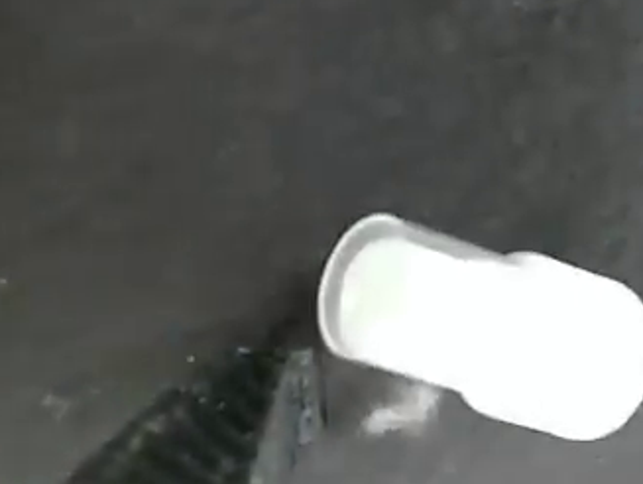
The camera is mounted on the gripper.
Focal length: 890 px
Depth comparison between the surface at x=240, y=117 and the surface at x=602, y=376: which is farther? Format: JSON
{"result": "surface at x=602, y=376"}
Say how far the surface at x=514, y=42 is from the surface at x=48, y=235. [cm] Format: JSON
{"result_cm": 5.4}
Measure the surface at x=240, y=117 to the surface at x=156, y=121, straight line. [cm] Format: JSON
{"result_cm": 0.8}
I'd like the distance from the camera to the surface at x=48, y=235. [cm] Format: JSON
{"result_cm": 9.8}
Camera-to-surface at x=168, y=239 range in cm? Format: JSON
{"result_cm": 10.4}
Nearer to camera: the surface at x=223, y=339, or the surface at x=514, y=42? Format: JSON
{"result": "surface at x=514, y=42"}
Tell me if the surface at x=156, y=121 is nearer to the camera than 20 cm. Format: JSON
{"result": true}
